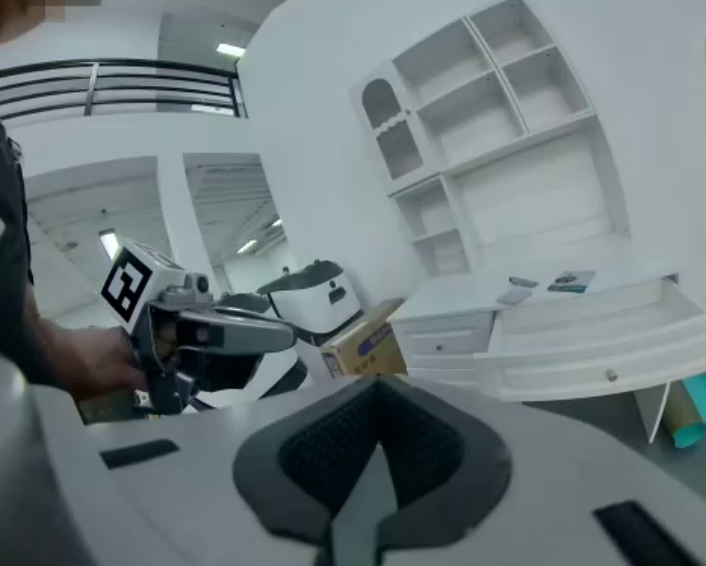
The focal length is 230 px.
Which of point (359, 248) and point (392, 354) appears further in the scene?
point (359, 248)

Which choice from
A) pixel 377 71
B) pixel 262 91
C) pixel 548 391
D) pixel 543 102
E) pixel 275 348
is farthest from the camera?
pixel 262 91

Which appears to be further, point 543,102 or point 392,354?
point 392,354

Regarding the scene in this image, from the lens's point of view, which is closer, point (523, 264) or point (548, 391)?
point (548, 391)

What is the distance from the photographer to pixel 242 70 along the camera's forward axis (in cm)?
192.4

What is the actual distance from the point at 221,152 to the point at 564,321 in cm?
267.7

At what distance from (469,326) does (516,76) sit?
44.29 inches

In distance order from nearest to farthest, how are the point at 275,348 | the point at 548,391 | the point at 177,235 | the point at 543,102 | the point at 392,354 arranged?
1. the point at 275,348
2. the point at 548,391
3. the point at 543,102
4. the point at 392,354
5. the point at 177,235

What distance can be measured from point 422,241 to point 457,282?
0.332 metres

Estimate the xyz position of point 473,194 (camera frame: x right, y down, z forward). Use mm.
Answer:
(638, -464, 1051)

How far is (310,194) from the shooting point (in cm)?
181.2

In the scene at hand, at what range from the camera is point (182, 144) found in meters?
1.556

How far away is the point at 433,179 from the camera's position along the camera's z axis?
937mm

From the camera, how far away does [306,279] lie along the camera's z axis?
4.559 feet

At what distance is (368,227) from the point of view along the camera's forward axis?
1.562 m

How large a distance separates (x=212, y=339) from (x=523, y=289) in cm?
80.9

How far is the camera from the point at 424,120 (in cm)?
91.5

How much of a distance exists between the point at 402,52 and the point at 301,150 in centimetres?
116.3

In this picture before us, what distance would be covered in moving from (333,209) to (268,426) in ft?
5.771

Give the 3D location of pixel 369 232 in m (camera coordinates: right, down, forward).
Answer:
(0.114, -0.354, 1.567)

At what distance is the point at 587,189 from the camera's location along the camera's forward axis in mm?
685

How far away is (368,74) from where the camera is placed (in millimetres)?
906

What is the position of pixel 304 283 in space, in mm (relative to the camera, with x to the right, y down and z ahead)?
(-290, 7, 1371)
